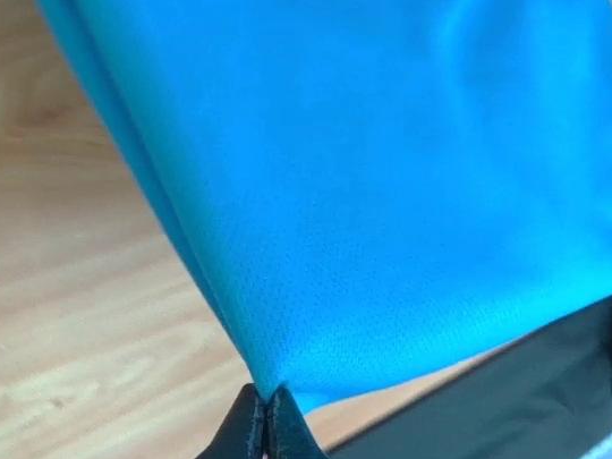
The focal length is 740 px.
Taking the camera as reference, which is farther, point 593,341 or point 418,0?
point 593,341

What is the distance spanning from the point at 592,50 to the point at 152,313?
183mm

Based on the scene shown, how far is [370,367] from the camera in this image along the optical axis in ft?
0.542

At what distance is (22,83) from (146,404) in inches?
4.63

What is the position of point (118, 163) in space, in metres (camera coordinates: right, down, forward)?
(-0.058, -0.020, 0.226)

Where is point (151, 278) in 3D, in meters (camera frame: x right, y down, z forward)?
(-0.052, 0.016, 0.243)

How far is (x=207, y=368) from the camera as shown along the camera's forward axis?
269 mm

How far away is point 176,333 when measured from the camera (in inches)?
10.07

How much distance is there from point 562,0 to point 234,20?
0.135 m

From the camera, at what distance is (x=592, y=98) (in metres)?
0.270

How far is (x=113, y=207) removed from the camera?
22.8cm

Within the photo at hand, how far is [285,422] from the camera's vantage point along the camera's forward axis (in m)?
0.117

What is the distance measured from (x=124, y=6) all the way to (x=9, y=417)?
131 mm

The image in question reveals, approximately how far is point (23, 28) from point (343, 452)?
22.2 centimetres

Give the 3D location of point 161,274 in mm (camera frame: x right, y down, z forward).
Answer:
(-49, 15, 245)

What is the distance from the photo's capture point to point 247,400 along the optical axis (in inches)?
5.15

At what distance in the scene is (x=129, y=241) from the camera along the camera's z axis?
235 mm

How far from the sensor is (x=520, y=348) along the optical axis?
0.392 meters

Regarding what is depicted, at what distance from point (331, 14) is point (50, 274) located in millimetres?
115
